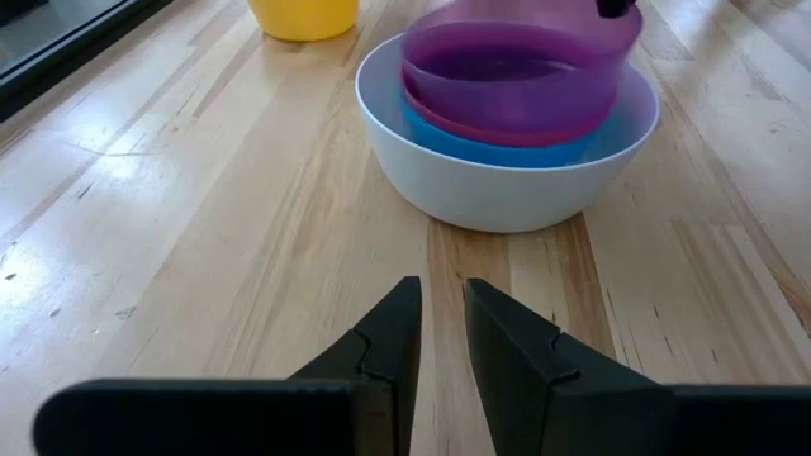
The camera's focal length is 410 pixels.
the blue bowl near (567, 153) above/below tool axis (wrist cam) - up by 2.3 cm
fingertip-to-white bowl near (479, 196) displacement - right by 2.2 cm, up by 0.6 cm, forward by 8.8 cm
forward reach from fingertips to the blue bowl near (567, 153) - 10.7 cm
lateral correction for the blue bowl near (567, 153) - right by 6.8 cm
